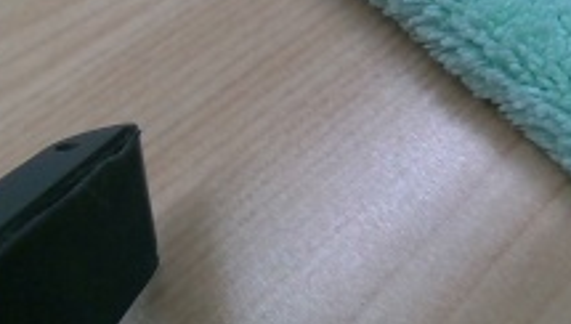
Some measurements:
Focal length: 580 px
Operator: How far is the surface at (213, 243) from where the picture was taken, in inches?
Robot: 4.1 in
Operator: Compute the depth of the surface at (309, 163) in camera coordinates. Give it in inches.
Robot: 4.2 in
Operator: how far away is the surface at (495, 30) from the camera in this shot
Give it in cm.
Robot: 9.2 cm
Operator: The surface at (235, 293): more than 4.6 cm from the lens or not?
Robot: Yes
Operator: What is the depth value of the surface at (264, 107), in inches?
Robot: 4.5 in
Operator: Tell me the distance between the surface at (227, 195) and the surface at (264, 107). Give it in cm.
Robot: 1.8 cm
